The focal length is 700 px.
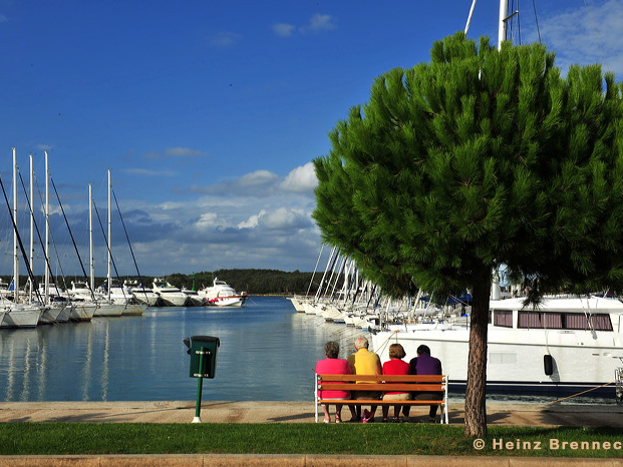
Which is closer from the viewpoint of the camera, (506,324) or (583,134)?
(583,134)

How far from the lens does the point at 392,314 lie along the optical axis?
55.3m

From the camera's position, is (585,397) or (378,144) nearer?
(378,144)

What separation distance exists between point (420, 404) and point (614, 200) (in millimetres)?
4820

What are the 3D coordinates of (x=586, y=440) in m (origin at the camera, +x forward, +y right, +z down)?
(10.06, 3.99, 3.01)

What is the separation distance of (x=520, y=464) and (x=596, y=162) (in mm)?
3898

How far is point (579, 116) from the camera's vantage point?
9.23 metres

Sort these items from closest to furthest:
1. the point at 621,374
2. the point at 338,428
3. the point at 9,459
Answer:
the point at 9,459 < the point at 338,428 < the point at 621,374

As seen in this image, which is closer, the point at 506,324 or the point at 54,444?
the point at 54,444

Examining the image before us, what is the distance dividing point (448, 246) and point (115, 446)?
514 centimetres

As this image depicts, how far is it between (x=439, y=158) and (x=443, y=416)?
570cm

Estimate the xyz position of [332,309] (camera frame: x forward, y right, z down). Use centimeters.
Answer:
(7666, 233, 834)

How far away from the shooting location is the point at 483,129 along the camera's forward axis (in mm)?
8843

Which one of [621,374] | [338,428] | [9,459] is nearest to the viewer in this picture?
[9,459]

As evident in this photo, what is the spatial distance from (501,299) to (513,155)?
19335 millimetres

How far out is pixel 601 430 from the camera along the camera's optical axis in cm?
1092

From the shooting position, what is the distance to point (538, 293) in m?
10.5

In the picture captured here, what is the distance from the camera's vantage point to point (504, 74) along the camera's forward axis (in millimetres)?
9158

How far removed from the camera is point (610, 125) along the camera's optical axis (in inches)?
362

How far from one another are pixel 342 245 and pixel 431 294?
60.3 inches

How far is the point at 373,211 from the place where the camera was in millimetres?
9519

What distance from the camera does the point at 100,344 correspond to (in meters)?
51.6

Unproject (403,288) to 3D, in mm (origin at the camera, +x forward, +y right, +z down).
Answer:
(10792, 1434, 849)
